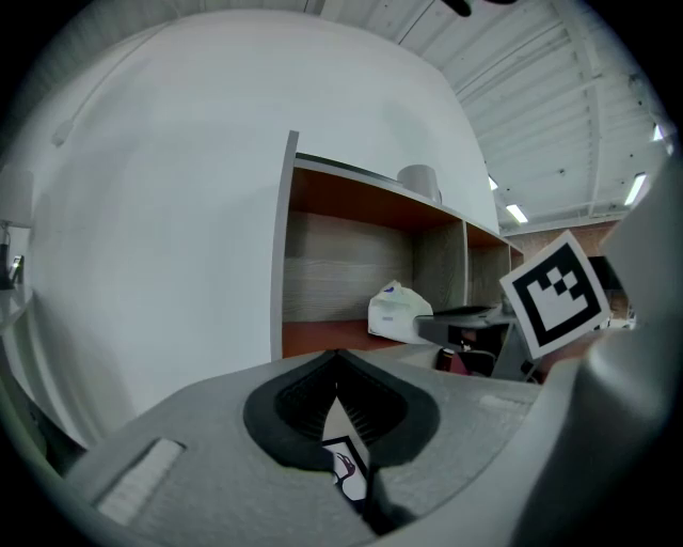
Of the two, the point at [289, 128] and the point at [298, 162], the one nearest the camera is the point at [298, 162].
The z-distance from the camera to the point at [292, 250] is 27.8 centimeters.
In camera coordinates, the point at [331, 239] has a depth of 30.4 centimeters.
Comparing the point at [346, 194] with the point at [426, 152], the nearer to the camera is the point at [346, 194].
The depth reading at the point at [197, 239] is 21.9 centimeters.
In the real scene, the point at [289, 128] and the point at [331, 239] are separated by 26.4 centimeters, point to point.
